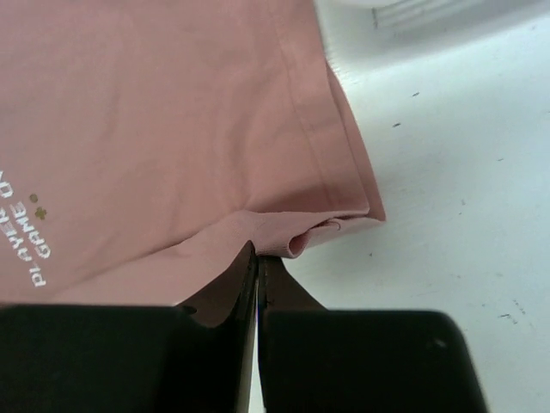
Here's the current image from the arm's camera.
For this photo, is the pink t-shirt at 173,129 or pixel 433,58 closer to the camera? pixel 433,58
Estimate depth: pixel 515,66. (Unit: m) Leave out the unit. 0.207
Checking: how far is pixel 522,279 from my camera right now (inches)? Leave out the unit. 9.8
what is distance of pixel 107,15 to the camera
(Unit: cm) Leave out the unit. 22.7
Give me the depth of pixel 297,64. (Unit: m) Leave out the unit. 0.222
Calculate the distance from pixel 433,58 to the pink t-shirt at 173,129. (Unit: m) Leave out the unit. 0.183
